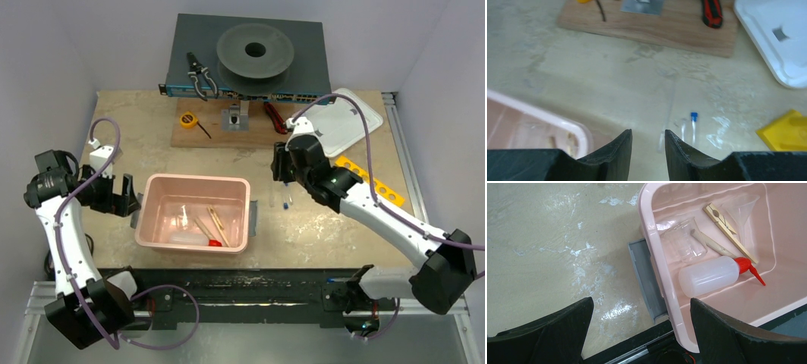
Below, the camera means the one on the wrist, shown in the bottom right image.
Horizontal alignment with the wooden peg at x=730, y=232 requires moving which way, left or right?
Right
If the hand keeps moving straight where it points, how far until the fingertips are level with the translucent squeeze bottle at x=707, y=276?
11.0 cm
What's the straight-line gap from fingertip to the red cap at x=747, y=265?
27.2 cm
Ignoring left-right and up-down, how far ahead of the fingers along the gripper's pointing direction is the grey lid at x=643, y=277?
4.4 cm
